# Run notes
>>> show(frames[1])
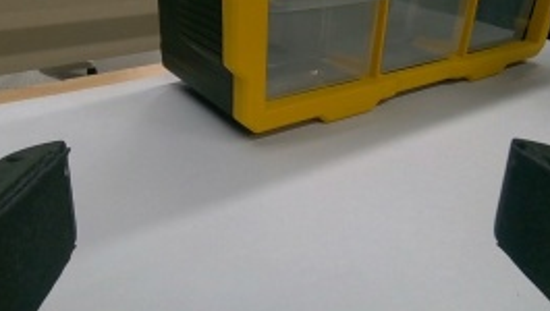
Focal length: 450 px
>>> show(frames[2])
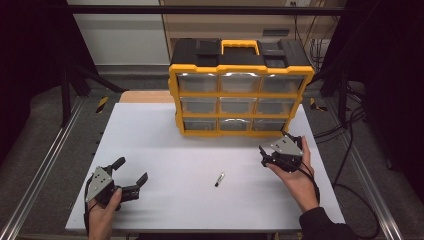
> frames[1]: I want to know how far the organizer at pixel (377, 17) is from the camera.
36.3 centimetres
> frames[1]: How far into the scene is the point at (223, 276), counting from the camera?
21.4 centimetres
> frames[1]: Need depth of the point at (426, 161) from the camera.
32.1 centimetres
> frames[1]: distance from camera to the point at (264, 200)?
27.1 centimetres
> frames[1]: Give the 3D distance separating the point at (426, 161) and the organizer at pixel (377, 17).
12.4 centimetres
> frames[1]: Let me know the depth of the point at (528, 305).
21.0 centimetres
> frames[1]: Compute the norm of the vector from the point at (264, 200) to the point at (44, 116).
20.9 centimetres
